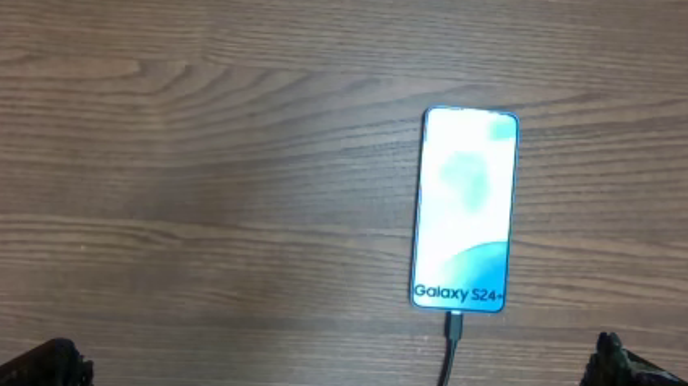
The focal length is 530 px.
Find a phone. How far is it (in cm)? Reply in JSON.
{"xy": [468, 148], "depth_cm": 41.3}
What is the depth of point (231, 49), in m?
0.410
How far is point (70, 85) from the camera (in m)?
0.401
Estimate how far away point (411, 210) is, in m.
0.417
